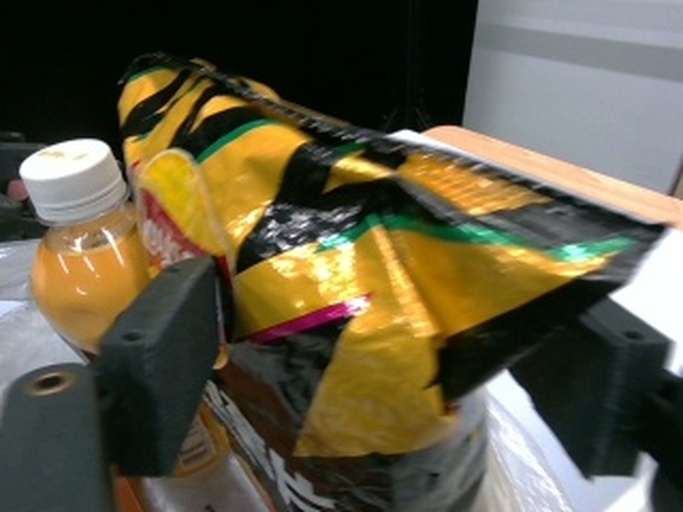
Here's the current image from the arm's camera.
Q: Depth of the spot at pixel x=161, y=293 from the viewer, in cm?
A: 7.4 centimeters
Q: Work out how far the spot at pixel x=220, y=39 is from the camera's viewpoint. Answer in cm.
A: 110.7 centimeters
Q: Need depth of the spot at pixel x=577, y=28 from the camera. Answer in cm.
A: 128.2 centimeters
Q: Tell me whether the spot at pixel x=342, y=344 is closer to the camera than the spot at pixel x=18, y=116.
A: Yes
